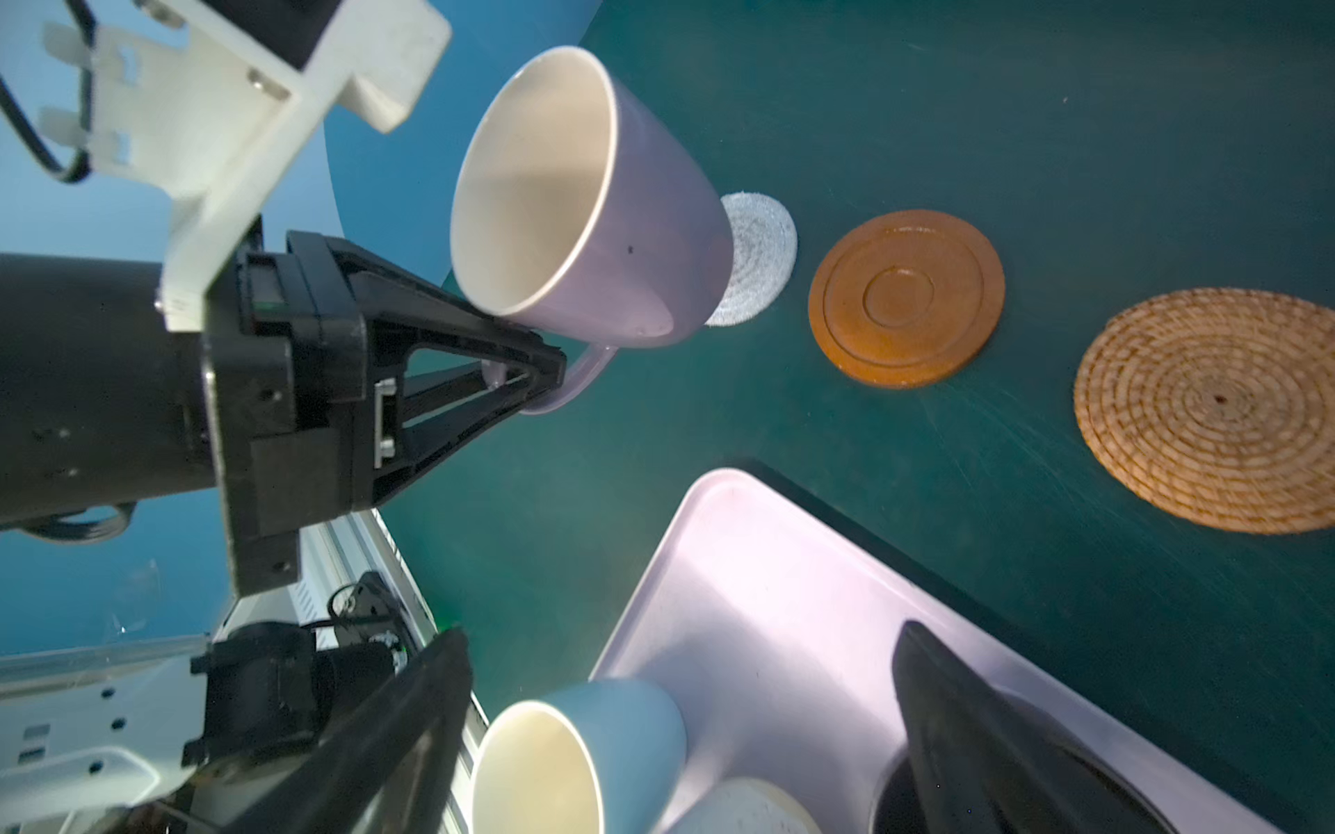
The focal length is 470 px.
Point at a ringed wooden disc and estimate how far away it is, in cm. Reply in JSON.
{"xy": [906, 297], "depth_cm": 29.3}
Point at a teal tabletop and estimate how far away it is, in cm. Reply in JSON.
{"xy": [1012, 108], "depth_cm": 29.8}
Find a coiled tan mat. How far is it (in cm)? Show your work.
Location: (1207, 409)
Endpoints: (1204, 288), (1204, 525)
Size in pixels = 525 - 288 = 237 px
Actual size ~ 10.8 cm
Distance = focal length * actual size / size in pixels = 470 * 10.8 / 237 = 21.4 cm
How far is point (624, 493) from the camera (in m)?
0.361
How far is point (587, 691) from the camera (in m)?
0.251
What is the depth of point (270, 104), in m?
0.102
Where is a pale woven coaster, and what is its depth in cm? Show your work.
Location: (758, 252)
Endpoints: (747, 320), (762, 193)
Size in pixels = sqrt((762 - 747)**2 + (320 - 193)**2) = 128 px
Actual size ~ 9.7 cm
Distance = focal length * actual size / size in pixels = 470 * 9.7 / 128 = 35.6 cm
